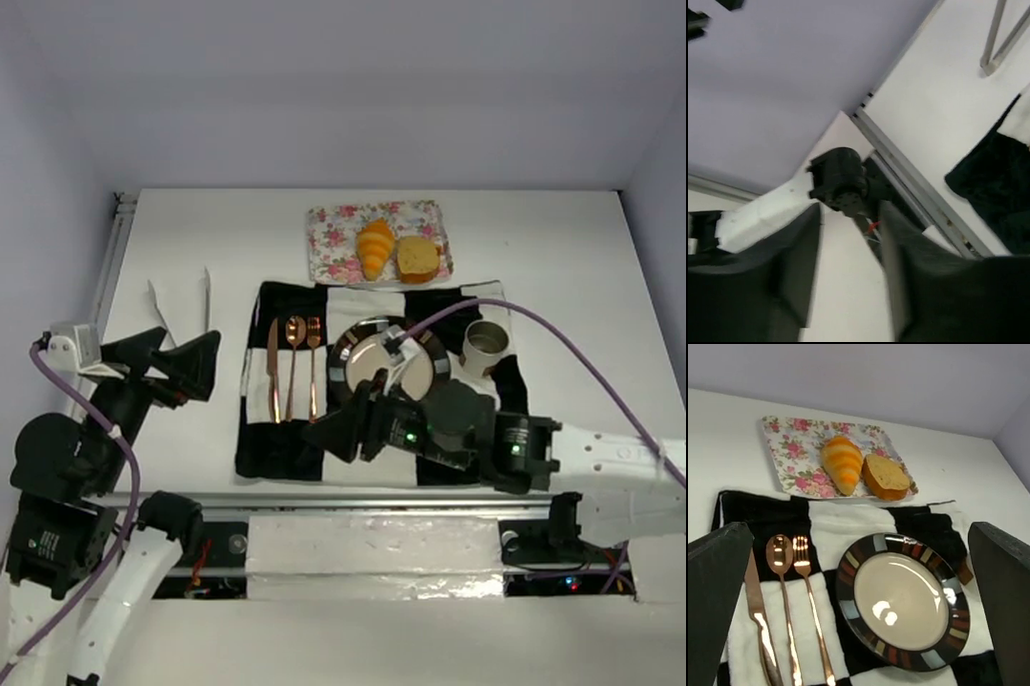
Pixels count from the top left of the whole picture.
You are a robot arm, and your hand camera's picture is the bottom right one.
> How far is the striped-rim plate @ <848, 579> in front of your fingers, counting only the gripper's forward direction?
about 15.7 cm
> Does the end effector have to travel left to line up with the striped-rim plate @ <848, 579>?
yes
